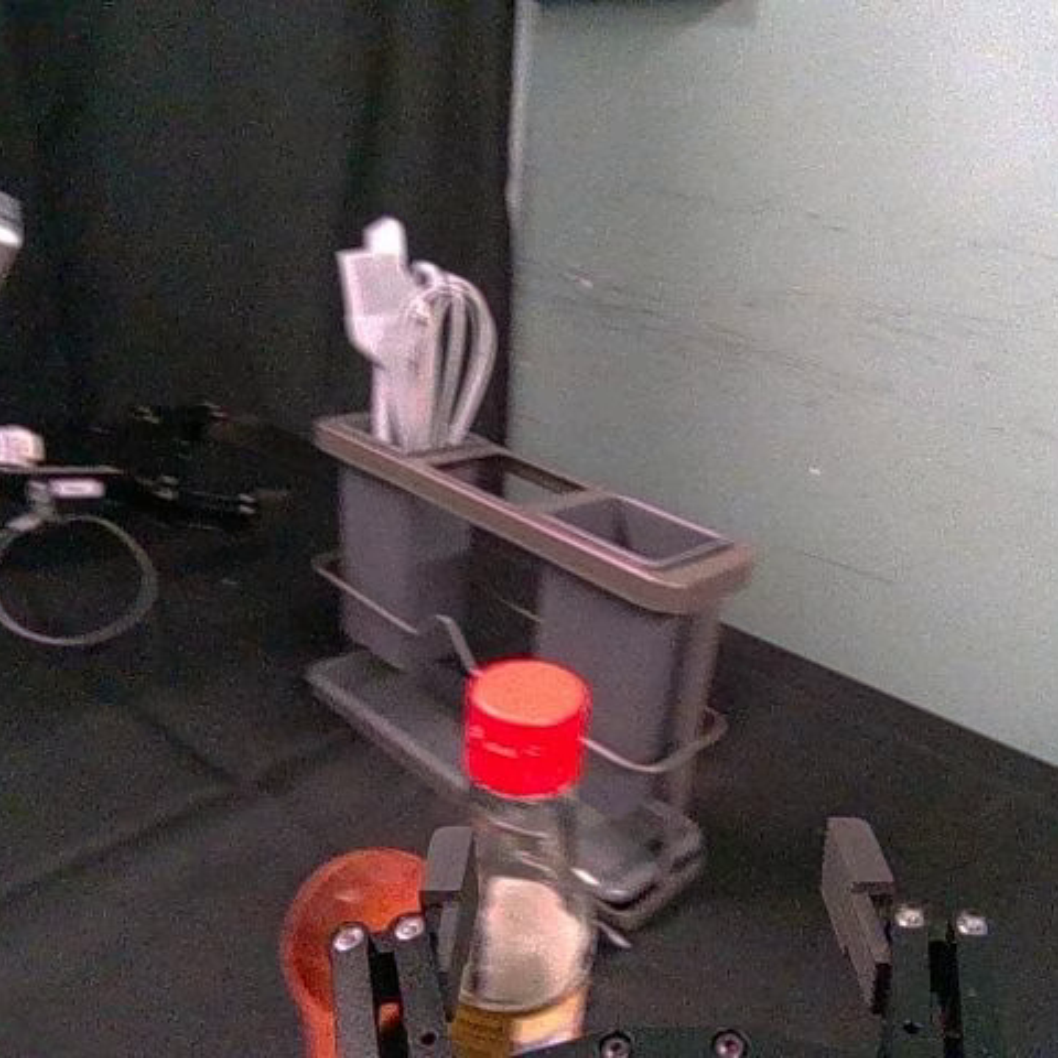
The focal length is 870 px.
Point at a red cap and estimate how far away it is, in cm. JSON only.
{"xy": [527, 706], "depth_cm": 20.3}
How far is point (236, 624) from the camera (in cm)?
55.2
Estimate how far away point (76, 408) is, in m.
0.88
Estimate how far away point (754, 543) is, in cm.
95.3
